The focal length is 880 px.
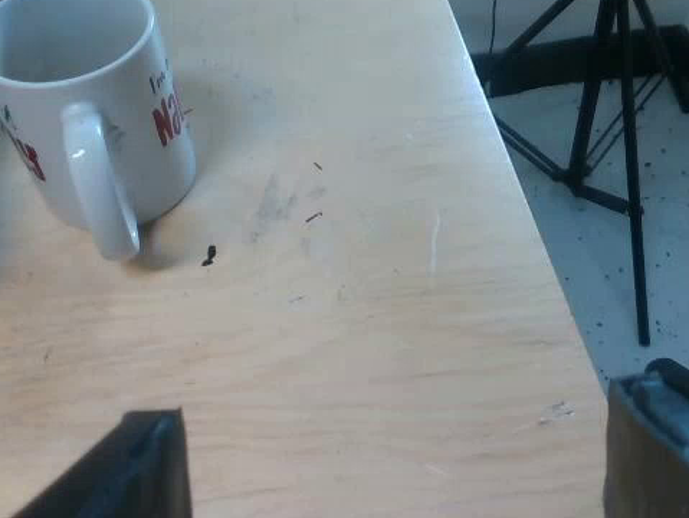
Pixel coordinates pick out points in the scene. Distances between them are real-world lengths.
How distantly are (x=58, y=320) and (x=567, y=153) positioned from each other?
1278mm

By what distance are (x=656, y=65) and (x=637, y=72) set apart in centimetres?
3.7

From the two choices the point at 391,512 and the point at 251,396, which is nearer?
the point at 391,512

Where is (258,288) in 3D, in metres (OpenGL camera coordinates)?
(-0.042, -0.014, -0.426)

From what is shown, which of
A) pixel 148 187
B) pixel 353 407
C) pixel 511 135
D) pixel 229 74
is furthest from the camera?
pixel 511 135

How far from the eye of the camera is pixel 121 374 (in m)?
0.399

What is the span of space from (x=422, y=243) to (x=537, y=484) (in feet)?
0.446

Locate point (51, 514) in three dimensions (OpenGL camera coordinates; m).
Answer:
(-0.028, -0.025, -0.087)

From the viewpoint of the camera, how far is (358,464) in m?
0.363

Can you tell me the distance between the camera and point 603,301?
1.356m

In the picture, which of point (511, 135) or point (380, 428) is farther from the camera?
point (511, 135)

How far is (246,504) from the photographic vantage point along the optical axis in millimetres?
355

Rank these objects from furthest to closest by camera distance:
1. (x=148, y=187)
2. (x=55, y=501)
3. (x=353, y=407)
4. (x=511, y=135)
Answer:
(x=511, y=135), (x=148, y=187), (x=353, y=407), (x=55, y=501)

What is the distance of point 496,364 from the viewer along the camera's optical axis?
389mm

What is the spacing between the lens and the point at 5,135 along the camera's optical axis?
1.660 ft

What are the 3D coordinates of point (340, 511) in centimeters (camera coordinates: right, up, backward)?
(-0.2, -10.0, -35.1)

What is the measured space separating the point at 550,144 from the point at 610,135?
0.351 feet

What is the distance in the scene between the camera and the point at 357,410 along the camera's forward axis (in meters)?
0.379

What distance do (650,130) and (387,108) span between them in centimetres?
123.5

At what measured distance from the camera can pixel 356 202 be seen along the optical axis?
45.8 centimetres

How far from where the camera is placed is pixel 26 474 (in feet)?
1.218

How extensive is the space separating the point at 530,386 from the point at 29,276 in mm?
246

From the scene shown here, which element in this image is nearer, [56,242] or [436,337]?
[436,337]
